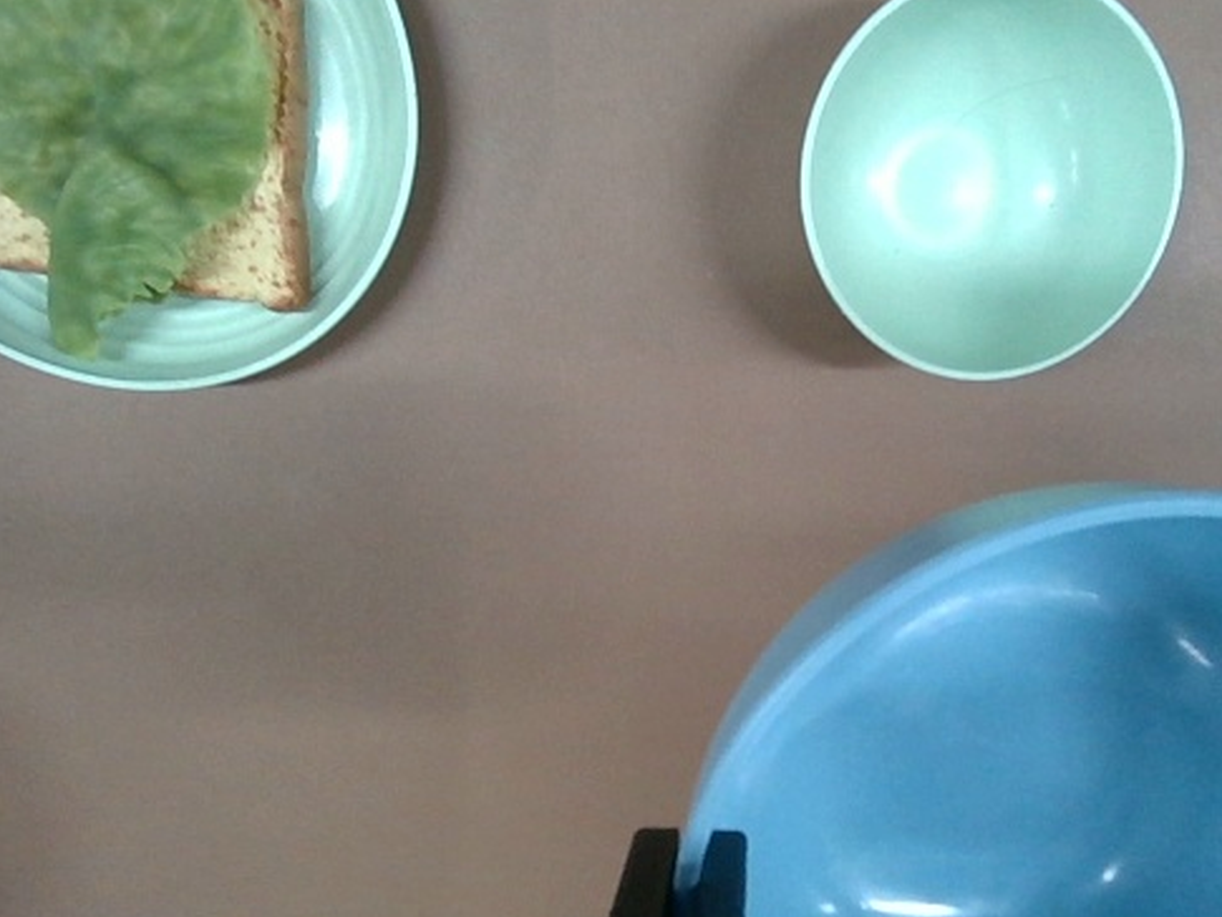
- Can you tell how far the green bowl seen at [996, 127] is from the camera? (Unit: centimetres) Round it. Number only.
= 37
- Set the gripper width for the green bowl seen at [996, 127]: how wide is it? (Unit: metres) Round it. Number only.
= 0.13
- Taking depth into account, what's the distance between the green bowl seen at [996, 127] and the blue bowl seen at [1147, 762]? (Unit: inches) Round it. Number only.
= 11
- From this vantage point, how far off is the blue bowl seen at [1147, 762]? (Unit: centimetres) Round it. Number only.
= 19
